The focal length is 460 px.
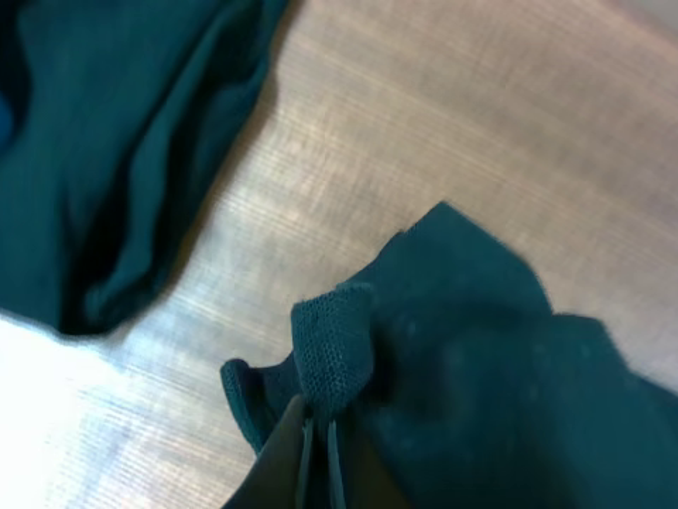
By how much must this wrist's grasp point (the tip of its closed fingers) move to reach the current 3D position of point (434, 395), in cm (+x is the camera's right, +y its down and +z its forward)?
(4.4, 2.6, 10.1)

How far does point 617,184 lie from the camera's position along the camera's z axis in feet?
0.73

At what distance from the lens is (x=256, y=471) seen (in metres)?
0.06

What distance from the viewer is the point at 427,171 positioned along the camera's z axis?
203mm

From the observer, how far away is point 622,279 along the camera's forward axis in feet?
0.70

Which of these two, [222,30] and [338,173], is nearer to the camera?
[222,30]

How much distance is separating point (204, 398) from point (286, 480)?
0.383 feet

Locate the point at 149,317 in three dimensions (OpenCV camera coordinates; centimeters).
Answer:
(-7.1, 2.3, 16.8)

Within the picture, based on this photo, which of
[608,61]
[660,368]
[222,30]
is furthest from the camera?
[608,61]

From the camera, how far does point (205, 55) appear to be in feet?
0.52

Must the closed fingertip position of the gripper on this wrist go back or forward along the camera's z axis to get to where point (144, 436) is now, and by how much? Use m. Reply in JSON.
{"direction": "forward", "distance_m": 0.066}

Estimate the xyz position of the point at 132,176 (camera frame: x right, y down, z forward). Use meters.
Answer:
(-0.066, -0.025, 0.144)

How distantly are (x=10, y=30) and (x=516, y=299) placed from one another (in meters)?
0.21

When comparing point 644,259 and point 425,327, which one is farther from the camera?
point 644,259

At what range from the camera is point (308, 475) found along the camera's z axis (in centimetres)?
6.8

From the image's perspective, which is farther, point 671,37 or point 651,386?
point 671,37

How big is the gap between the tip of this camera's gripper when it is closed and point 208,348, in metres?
0.09

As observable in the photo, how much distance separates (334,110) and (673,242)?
0.17 metres

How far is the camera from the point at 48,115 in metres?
0.14

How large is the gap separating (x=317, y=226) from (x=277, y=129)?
0.04 meters

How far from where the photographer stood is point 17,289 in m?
0.14

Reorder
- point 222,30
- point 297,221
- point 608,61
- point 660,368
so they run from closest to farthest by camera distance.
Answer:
point 222,30 < point 297,221 < point 660,368 < point 608,61

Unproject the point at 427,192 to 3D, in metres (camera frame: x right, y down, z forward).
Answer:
(0.038, -0.027, 0.201)

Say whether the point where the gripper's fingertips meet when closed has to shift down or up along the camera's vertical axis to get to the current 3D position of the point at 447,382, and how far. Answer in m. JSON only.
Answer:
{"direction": "down", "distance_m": 0.021}

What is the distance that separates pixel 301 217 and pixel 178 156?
0.178ft

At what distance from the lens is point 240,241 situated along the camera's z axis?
18.1 cm

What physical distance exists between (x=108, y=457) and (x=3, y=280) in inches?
2.74
